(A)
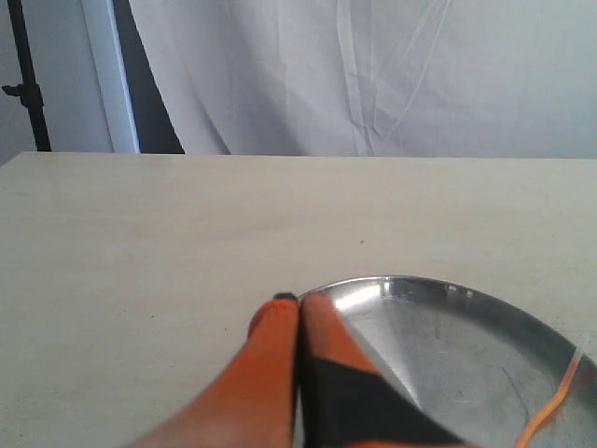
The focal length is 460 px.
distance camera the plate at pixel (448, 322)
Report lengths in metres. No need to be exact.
~0.38 m
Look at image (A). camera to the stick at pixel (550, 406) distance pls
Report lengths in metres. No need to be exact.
~0.31 m
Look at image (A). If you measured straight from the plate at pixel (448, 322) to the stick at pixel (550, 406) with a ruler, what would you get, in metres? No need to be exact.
~0.09 m
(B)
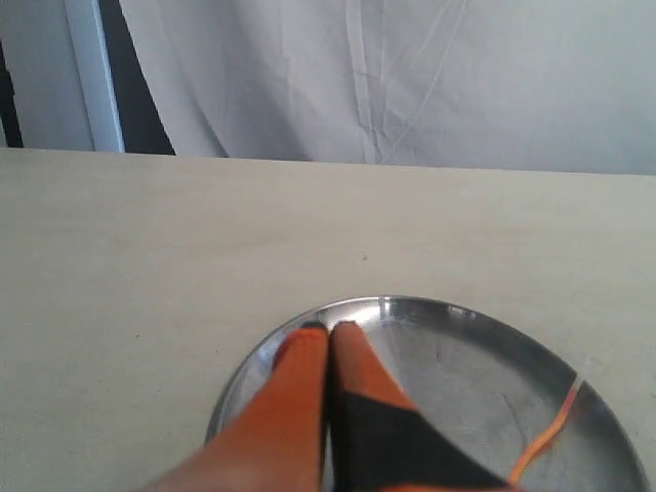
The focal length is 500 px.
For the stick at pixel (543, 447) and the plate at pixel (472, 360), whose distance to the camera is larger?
The plate
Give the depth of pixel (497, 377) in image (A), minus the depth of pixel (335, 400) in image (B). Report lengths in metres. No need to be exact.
0.24 m
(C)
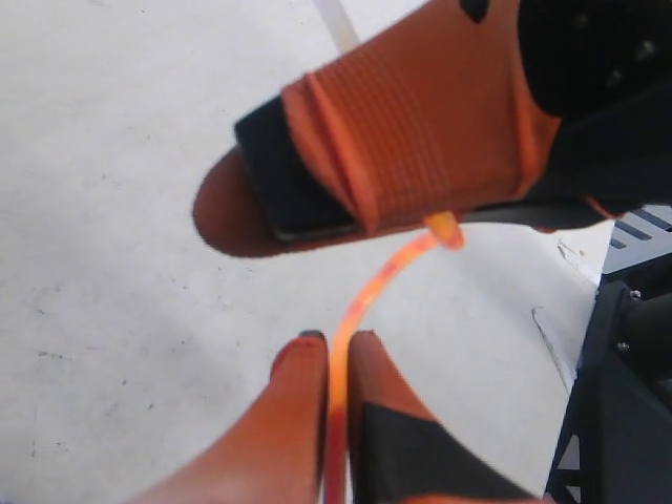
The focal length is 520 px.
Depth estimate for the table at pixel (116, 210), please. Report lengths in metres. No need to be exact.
~0.27 m
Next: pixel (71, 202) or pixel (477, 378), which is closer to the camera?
Pixel (71, 202)
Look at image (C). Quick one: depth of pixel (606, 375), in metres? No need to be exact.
~0.37 m
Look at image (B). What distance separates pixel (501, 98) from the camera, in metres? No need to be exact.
~0.82 m
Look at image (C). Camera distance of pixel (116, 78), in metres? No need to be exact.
~0.31 m
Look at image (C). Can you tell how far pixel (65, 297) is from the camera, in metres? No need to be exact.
~0.24 m
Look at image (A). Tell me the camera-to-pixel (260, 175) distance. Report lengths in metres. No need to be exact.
~0.65 m
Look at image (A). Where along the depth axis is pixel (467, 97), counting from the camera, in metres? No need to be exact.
~0.80 m
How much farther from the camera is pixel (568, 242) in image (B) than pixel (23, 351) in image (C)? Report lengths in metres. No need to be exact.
0.35 m
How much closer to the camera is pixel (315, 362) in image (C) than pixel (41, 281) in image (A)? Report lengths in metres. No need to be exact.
0.34 m
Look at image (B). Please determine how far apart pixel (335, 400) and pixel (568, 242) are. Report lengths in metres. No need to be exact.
~0.54 m
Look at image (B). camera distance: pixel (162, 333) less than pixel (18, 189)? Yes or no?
Yes
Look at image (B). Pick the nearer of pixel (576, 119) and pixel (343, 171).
Pixel (343, 171)
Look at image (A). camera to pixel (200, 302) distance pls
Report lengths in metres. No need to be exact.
~0.41 m
